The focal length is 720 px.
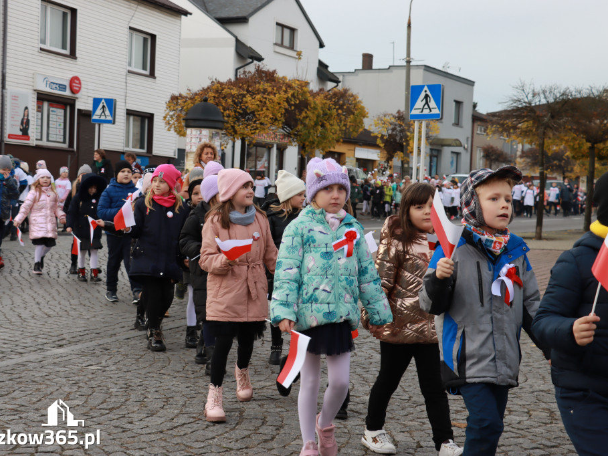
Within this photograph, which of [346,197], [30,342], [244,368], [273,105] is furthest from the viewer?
[273,105]

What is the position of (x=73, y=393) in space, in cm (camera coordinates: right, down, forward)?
(-174, 125, 539)

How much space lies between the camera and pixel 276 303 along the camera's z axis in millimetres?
4026

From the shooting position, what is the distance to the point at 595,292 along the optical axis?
2816mm

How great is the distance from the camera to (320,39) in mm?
40357

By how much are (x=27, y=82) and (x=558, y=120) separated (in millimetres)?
16440

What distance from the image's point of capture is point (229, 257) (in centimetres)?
495

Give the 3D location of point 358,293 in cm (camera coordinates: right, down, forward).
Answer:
(32, 39, 426)

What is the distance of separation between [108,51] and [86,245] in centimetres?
1736

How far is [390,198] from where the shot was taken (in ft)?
98.3

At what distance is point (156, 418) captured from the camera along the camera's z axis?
4887 mm

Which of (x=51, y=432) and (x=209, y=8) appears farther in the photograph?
(x=209, y=8)

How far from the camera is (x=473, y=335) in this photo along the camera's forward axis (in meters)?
3.35

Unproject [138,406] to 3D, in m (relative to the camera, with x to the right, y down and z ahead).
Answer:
(-1.19, 1.28, 5.14)

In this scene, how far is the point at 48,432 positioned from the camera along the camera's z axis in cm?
450

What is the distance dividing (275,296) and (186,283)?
4.14m

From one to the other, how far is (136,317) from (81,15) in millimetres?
19770

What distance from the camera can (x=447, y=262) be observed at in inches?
125

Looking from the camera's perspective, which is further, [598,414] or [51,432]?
[51,432]

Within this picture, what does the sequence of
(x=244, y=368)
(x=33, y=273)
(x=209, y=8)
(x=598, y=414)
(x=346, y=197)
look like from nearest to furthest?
(x=598, y=414) < (x=346, y=197) < (x=244, y=368) < (x=33, y=273) < (x=209, y=8)

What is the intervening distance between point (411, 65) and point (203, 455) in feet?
167

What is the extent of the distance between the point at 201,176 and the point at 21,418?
359 centimetres

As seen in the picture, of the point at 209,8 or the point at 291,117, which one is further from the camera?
the point at 209,8
